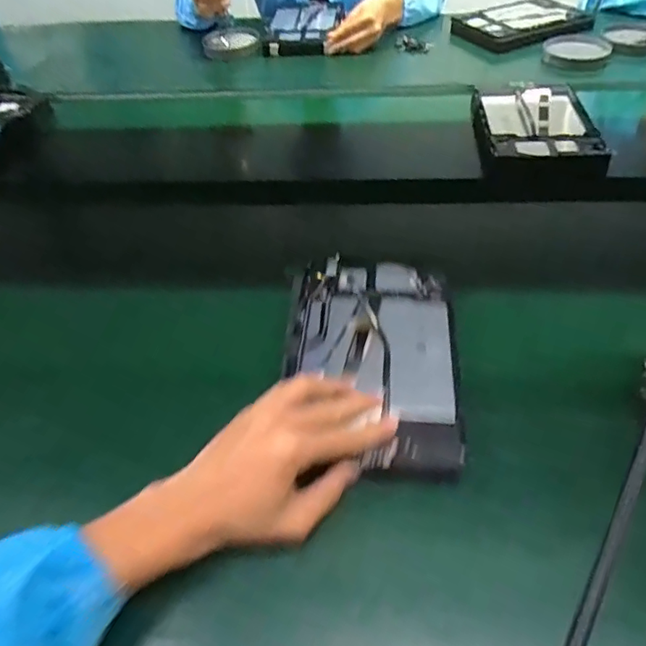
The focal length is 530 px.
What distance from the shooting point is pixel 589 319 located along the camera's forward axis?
49.5 cm

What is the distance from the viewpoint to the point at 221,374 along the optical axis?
29.96 inches

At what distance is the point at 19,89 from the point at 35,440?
2.624 ft

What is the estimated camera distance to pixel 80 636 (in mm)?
330

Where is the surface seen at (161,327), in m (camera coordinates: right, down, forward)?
(-0.194, 0.006, 0.645)

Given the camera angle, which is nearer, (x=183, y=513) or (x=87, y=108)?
(x=183, y=513)

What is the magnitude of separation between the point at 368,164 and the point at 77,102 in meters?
0.730

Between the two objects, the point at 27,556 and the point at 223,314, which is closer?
the point at 27,556

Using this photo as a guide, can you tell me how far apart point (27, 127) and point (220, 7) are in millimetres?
416

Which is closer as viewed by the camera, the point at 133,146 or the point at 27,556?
the point at 27,556

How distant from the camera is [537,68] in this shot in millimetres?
968

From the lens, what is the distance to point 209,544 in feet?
1.218

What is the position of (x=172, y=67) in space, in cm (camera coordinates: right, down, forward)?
(-35.6, -60.1, 125.9)

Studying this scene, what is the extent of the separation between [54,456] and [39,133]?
70.5 cm

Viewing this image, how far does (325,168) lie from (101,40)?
701mm

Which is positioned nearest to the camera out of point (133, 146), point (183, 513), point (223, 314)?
point (183, 513)

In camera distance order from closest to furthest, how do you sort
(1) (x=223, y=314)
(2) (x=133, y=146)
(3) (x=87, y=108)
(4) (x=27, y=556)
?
1. (4) (x=27, y=556)
2. (1) (x=223, y=314)
3. (3) (x=87, y=108)
4. (2) (x=133, y=146)

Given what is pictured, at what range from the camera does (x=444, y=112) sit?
1.330 metres

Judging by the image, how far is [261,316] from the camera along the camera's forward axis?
31.04 inches

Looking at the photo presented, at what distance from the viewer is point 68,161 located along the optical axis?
113.8 centimetres

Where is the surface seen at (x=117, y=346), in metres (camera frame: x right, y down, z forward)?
(-0.224, 0.026, 0.584)

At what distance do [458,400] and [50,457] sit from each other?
0.415m

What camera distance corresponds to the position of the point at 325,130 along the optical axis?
136.2 centimetres
